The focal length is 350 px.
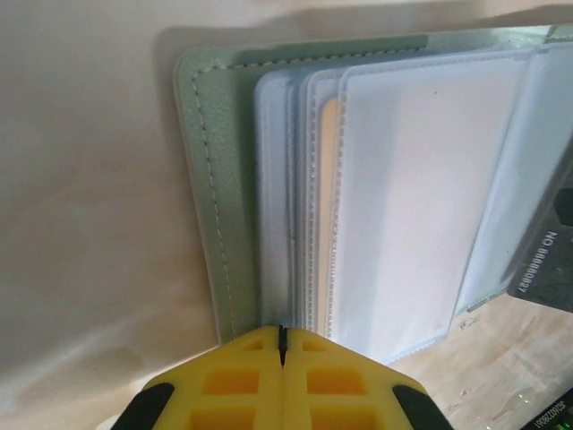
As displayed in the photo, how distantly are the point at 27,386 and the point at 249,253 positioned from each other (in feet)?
0.180

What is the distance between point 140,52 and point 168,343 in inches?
2.58

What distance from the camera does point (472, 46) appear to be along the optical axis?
0.089 m

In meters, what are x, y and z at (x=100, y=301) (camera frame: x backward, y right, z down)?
(-0.074, -0.038, 0.018)

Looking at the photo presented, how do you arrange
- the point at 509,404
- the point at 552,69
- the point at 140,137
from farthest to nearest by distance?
1. the point at 509,404
2. the point at 552,69
3. the point at 140,137

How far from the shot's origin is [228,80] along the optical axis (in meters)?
0.065

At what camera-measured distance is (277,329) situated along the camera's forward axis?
8.8 cm

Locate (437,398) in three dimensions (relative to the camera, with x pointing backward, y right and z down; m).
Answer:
(-0.188, 0.085, 0.097)

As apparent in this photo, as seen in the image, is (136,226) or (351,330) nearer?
(136,226)

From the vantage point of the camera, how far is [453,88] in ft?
0.274

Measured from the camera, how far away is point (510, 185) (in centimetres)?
11.9

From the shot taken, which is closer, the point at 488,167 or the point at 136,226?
the point at 136,226

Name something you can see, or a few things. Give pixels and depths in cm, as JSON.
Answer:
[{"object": "dark credit card", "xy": [542, 260], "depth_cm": 14.0}, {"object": "card holder", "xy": [201, 179], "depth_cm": 7.1}]

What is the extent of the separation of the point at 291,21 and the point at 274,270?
0.177ft

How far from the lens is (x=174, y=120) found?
65mm

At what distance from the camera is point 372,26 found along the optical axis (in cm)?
7.5

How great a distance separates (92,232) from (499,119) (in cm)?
10.7

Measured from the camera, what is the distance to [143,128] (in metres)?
0.063
